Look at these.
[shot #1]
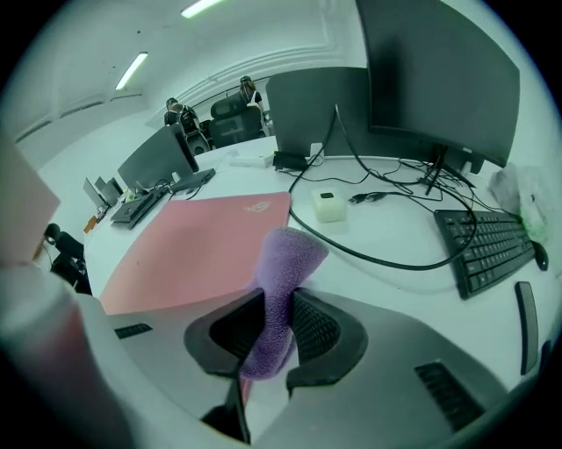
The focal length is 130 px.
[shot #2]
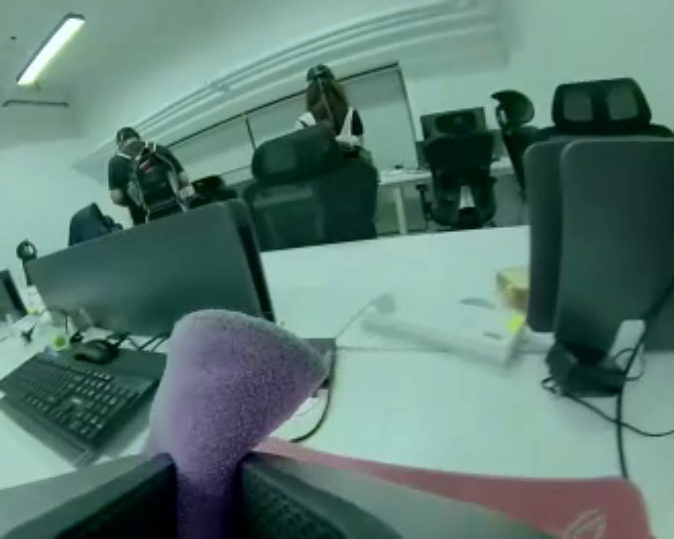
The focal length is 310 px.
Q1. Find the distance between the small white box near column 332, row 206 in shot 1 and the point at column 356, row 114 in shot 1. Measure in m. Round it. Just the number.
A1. 0.28

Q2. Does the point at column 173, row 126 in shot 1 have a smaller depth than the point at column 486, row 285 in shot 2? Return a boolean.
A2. true

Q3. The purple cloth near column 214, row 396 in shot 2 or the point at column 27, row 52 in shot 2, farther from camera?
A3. point at column 27, row 52 in shot 2

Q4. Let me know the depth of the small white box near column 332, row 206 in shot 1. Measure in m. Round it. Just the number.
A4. 0.19

